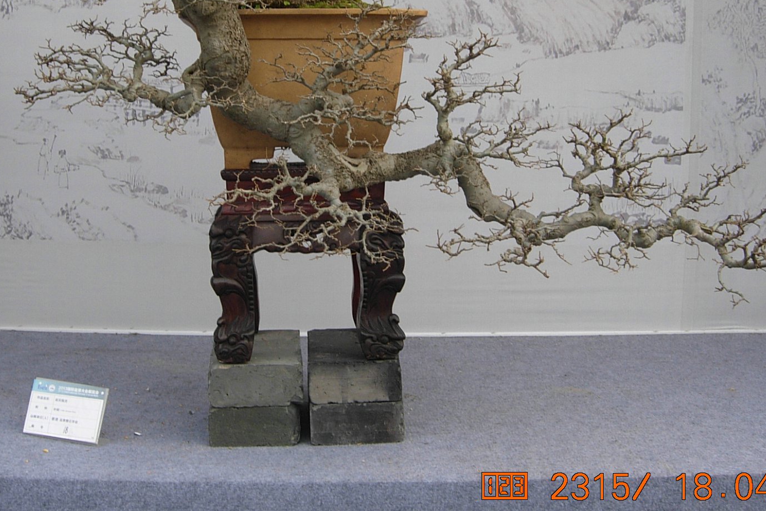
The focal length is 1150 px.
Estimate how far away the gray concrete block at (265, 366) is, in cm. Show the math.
Opposite edges: (209, 368), (303, 368)
True span ≈ 13.4 cm
Apparent span = 303 − 209 = 94 px
Depth = focal length × true span ÷ apparent span = 1150 × 13.4 ÷ 94 = 163.9 cm
